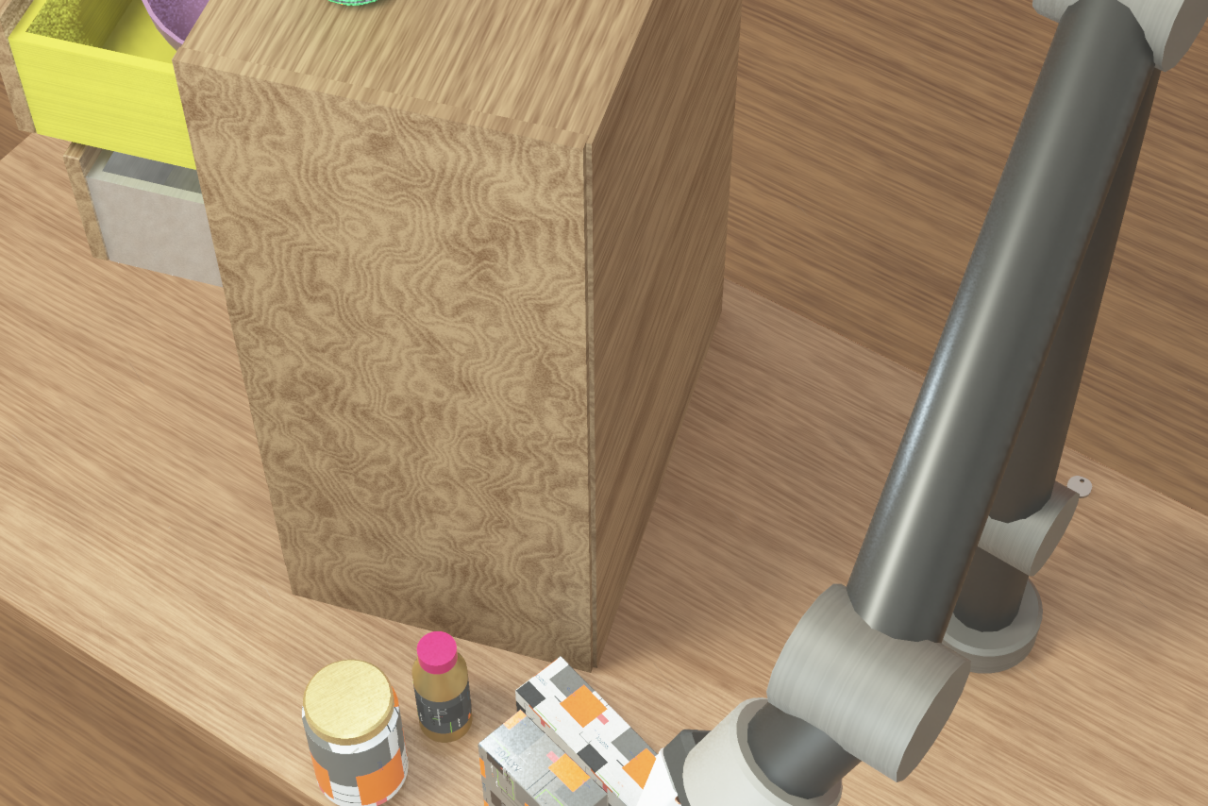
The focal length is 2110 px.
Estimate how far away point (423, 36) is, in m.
1.276
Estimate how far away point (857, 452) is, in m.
1.829
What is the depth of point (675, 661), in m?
1.703
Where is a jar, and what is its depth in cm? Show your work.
Pixel: (355, 733)
Edge pixels: (307, 741), (401, 725)
Span in the image = sqrt((401 - 307)^2 + (741 - 725)^2) = 95 px
Physical span: about 7.0 cm
Distance from the camera = focal length * physical span / span in the image = 2110 * 7.0 / 95 = 155.5 cm
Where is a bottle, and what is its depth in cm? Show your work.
Pixel: (442, 688)
Edge pixels: (415, 690), (468, 683)
Span in the image = sqrt((468 - 415)^2 + (690 - 683)^2) = 53 px
Physical span: about 4.1 cm
Distance from the camera = focal length * physical span / span in the image = 2110 * 4.1 / 53 = 163.2 cm
